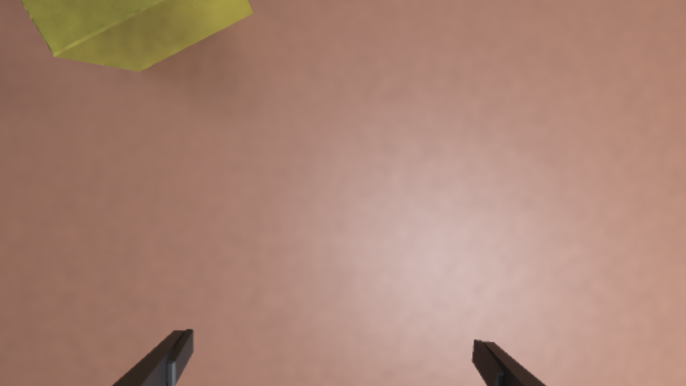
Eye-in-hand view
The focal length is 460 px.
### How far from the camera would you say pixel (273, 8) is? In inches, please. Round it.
8 inches

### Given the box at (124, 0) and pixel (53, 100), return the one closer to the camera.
the box at (124, 0)

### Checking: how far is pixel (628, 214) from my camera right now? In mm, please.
258 millimeters

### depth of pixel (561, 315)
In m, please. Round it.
0.27 meters

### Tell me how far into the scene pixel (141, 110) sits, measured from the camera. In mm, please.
215 millimeters

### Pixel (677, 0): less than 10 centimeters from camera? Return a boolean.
false

